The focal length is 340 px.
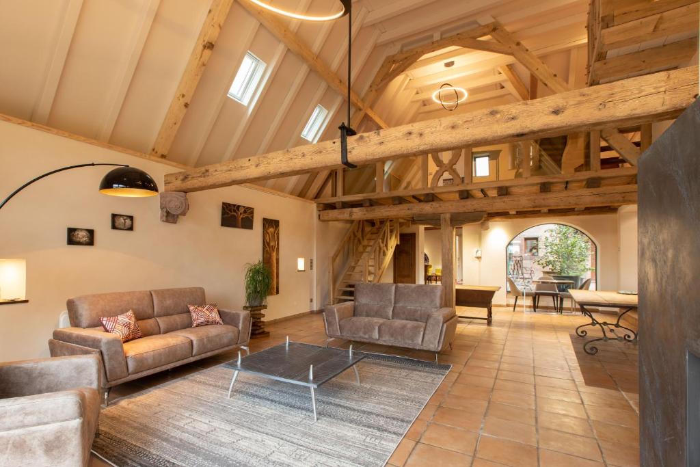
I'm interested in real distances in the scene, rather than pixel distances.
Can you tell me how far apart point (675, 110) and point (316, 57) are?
4626 mm

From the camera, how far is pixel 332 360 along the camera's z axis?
11.0 feet

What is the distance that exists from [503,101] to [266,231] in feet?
23.2

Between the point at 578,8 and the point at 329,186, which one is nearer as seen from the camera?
the point at 578,8

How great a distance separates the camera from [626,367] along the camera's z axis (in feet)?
13.8

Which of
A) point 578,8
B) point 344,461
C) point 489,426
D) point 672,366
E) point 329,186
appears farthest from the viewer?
point 329,186

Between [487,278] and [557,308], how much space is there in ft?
6.03

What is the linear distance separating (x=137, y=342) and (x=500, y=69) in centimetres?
813

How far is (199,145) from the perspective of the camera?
518 cm

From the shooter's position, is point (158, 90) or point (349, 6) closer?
point (349, 6)

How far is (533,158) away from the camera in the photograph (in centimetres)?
614

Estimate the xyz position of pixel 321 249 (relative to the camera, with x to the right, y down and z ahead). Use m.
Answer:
(-0.71, 0.39, 8.56)

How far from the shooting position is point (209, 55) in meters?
4.13

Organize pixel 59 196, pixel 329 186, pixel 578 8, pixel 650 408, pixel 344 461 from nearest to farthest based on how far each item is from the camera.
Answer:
pixel 650 408 → pixel 344 461 → pixel 59 196 → pixel 578 8 → pixel 329 186

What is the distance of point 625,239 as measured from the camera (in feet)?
26.6

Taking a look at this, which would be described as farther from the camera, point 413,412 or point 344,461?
point 413,412

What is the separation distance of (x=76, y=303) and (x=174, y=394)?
4.58 feet

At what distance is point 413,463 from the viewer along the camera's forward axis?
7.27 ft

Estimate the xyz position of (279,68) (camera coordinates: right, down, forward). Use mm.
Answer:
(-1070, -2526, 5219)

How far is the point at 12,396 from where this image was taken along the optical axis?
221cm

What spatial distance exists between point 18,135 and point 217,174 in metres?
1.91

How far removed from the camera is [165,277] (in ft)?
16.0

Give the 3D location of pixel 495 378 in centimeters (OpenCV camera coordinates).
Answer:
(163, 162, 382)
